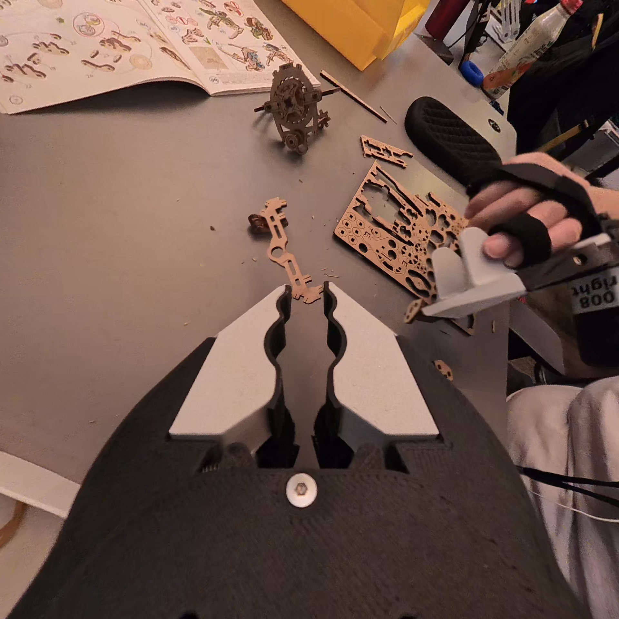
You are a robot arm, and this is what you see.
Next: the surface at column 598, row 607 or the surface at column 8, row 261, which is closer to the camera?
the surface at column 8, row 261
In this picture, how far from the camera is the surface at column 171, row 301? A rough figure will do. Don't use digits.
seventeen centimetres
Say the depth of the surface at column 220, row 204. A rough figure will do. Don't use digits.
twenty-one centimetres
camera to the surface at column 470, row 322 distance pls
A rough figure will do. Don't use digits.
twenty-eight centimetres
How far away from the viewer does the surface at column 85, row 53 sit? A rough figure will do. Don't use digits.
nineteen centimetres
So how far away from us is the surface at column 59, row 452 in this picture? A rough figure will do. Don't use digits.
twelve centimetres
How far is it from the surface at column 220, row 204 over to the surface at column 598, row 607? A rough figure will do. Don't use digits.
forty-five centimetres
